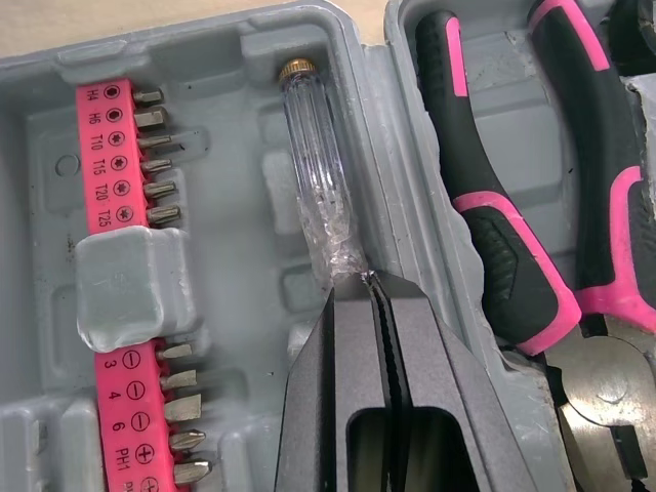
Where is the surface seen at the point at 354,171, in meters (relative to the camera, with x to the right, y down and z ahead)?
(0.007, -0.021, 0.113)

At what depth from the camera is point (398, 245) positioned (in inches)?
4.10

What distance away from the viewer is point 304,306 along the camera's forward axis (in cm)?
11.3

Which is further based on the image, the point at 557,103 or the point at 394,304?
the point at 557,103

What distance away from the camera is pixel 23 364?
110 millimetres

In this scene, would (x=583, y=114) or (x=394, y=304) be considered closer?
(x=394, y=304)

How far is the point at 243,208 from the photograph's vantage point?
12.1 cm

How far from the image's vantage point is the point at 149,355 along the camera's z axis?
10.3 cm

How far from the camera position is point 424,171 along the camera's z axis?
11.0 cm

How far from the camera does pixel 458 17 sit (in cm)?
12.6

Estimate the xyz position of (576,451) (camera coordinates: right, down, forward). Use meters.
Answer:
(0.060, 0.050, 0.097)

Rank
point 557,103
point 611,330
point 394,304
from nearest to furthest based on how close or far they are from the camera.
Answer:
point 394,304 → point 611,330 → point 557,103

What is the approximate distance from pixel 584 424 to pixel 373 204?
0.07m

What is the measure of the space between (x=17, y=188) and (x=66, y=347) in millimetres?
51

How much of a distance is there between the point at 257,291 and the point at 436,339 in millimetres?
61

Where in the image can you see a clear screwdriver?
(317, 174)

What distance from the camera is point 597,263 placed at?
104mm

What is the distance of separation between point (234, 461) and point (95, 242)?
6.8cm
